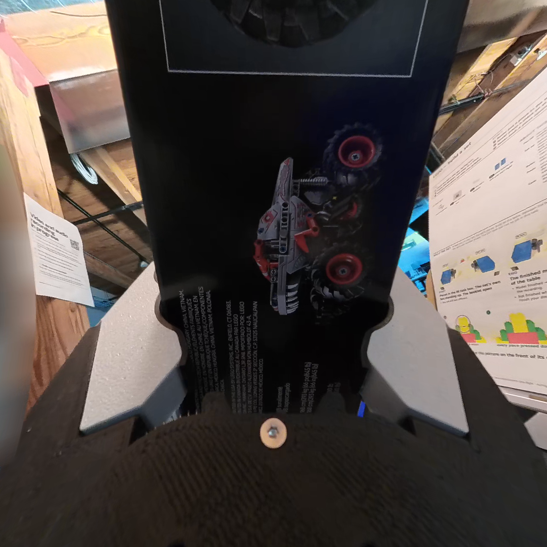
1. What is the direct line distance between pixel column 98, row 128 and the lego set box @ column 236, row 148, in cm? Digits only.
178.3
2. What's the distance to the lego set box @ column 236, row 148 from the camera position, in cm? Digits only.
6.5
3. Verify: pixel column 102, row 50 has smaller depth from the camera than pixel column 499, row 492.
No
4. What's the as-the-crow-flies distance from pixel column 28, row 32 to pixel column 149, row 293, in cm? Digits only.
202.2
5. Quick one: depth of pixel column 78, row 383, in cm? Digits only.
6.2
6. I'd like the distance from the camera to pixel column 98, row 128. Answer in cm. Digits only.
131.4
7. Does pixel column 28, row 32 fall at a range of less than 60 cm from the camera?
No
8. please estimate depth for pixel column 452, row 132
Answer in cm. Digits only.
462.8
